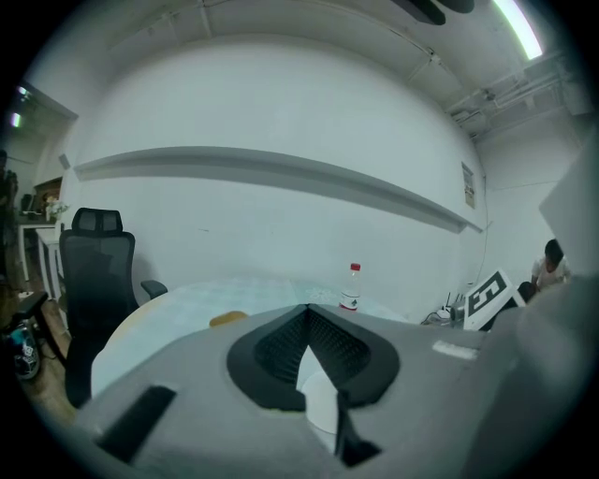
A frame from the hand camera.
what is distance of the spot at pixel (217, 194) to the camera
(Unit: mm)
821 millimetres
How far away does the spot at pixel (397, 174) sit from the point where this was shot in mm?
843 millimetres
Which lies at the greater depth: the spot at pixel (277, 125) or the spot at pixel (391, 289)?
the spot at pixel (391, 289)
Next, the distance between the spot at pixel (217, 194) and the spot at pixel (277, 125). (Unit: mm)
568 millimetres
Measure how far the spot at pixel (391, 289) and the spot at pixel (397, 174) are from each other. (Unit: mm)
929 millimetres
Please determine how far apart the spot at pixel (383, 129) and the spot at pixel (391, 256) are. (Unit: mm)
1001 millimetres
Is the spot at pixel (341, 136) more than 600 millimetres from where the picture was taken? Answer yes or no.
yes
